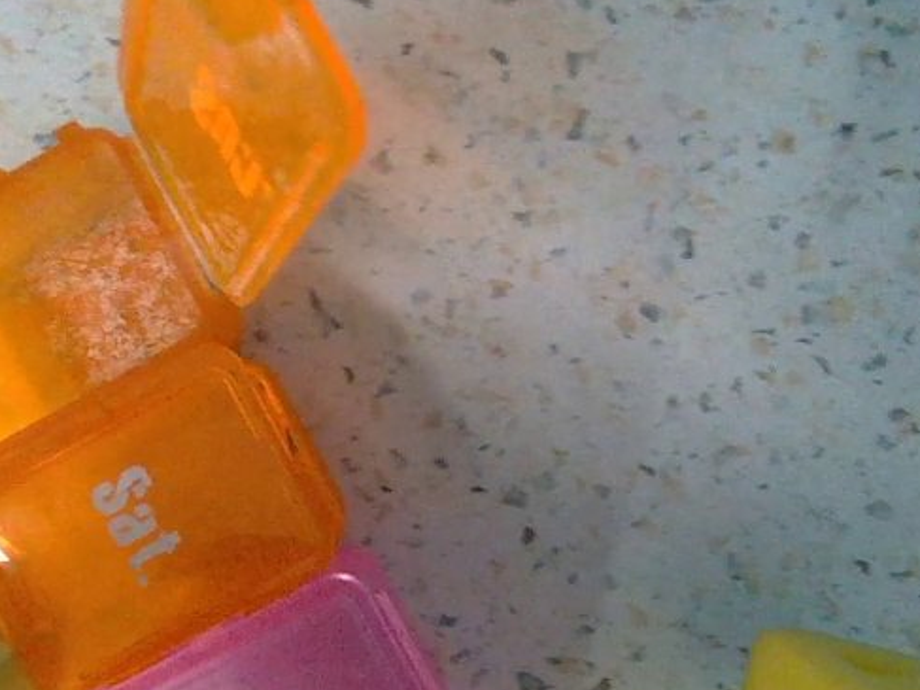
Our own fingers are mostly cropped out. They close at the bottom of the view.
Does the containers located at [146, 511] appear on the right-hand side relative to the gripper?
No.
